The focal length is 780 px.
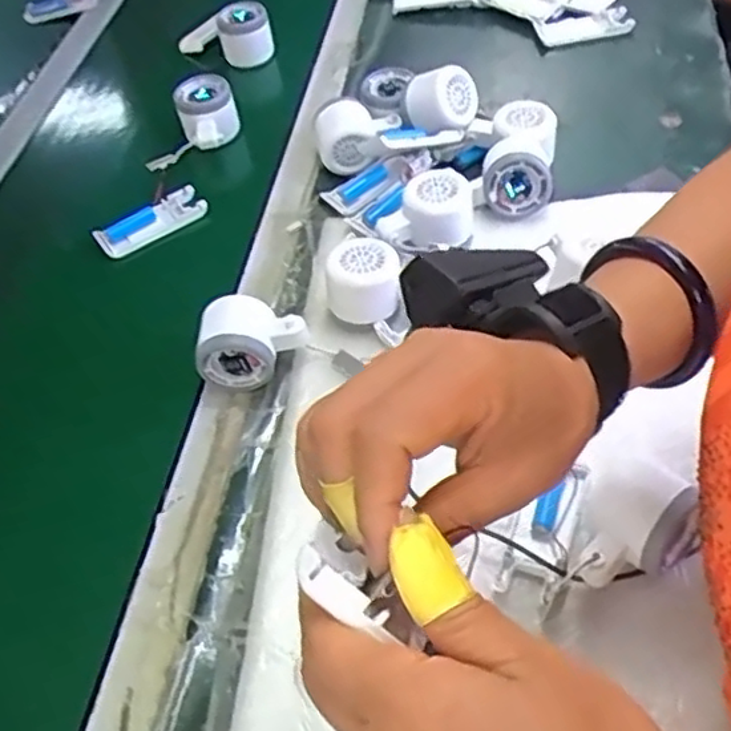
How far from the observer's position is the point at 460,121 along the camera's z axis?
0.732 meters

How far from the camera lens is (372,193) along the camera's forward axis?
0.723 metres

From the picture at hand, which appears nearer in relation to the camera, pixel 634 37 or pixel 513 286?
pixel 513 286

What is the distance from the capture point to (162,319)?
0.836 m

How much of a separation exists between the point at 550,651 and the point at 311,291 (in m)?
0.474

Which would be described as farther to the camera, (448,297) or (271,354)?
(271,354)

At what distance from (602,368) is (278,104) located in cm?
71.7

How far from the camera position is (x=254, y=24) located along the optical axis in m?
0.871

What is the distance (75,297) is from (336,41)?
41.8cm

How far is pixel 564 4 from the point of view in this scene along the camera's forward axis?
2.946ft

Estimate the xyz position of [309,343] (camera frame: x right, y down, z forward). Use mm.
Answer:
(-43, -17, 598)

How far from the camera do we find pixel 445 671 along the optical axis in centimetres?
21.1

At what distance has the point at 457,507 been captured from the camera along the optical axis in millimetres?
260

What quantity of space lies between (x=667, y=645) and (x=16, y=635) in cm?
54.5

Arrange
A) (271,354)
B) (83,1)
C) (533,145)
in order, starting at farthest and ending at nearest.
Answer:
(83,1)
(533,145)
(271,354)

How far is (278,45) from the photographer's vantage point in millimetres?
917

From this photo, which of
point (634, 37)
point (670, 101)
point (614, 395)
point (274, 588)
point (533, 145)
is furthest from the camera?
point (634, 37)

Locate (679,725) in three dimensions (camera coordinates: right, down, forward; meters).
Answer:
(0.177, 0.202, 0.439)

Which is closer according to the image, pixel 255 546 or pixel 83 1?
pixel 255 546

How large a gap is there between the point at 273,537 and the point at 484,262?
0.889ft

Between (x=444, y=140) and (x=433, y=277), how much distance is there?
44.5 cm

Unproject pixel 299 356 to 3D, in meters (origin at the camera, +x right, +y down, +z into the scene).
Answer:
(-0.051, -0.007, 0.607)

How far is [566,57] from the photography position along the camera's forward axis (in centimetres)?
86.4
